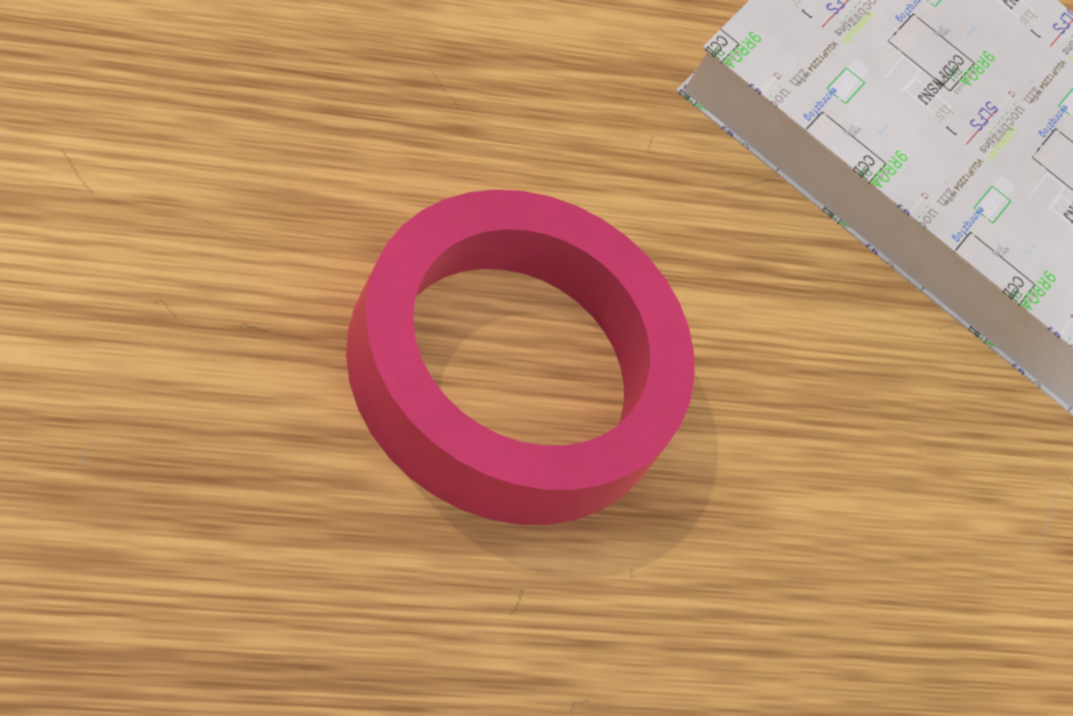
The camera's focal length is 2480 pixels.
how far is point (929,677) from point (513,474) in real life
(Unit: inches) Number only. 5.9
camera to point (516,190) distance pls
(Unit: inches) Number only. 30.8
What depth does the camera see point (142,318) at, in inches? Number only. 29.4
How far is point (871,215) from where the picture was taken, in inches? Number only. 33.1
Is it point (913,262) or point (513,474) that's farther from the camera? point (913,262)
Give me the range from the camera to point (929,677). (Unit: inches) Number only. 30.3
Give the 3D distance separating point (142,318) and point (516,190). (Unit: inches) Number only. 4.9
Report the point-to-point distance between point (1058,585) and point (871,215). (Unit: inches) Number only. 5.5
